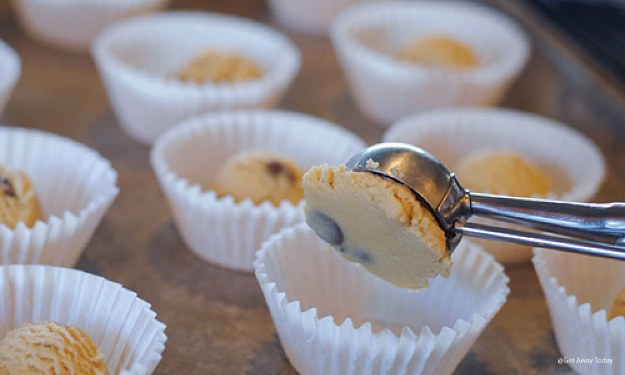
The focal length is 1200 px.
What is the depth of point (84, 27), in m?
0.463
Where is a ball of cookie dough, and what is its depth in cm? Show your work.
Position in the image: (376, 224)
Opposite edges: (304, 175), (449, 273)
Span in the image = sqrt((449 - 304)^2 + (273 - 175)^2) = 175 px
Real span: about 4.0 cm
Depth = focal length * real span / span in the image = 1200 * 4.0 / 175 = 27.4 cm
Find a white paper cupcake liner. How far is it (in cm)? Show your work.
Position in the image: (516, 136)
Opposite edges: (398, 121), (602, 179)
Span in the image = sqrt((602 - 398)^2 + (179 - 121)^2) = 212 px
Real span: about 7.0 cm
Depth = focal length * real span / span in the image = 1200 * 7.0 / 212 = 39.6 cm
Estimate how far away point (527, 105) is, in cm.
45.2
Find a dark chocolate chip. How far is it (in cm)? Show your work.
Position in the image: (325, 227)
Opposite edges: (309, 213), (342, 242)
Span in the image = sqrt((342 - 309)^2 + (242 - 213)^2) = 44 px
Real span: about 1.0 cm
Depth = focal length * real span / span in the image = 1200 * 1.0 / 44 = 27.3 cm
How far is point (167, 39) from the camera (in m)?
0.455
